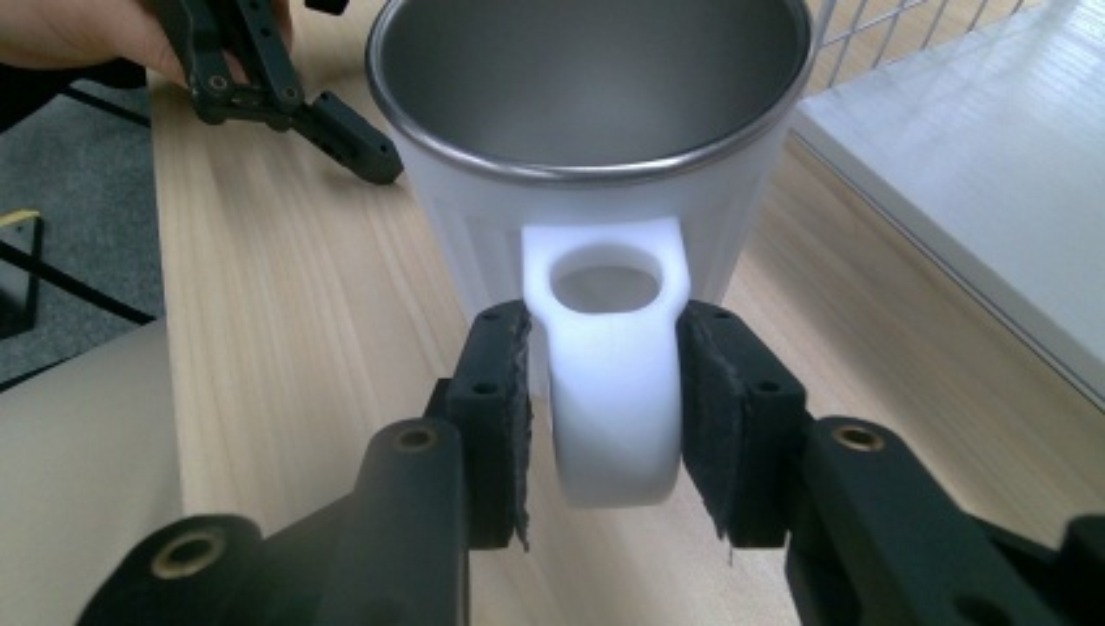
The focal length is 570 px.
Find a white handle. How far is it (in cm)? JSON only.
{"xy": [611, 332], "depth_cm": 8.1}
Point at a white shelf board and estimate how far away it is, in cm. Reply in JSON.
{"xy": [960, 134], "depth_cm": 20.5}
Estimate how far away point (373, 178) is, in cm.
23.2
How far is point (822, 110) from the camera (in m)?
0.217
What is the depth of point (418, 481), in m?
0.062
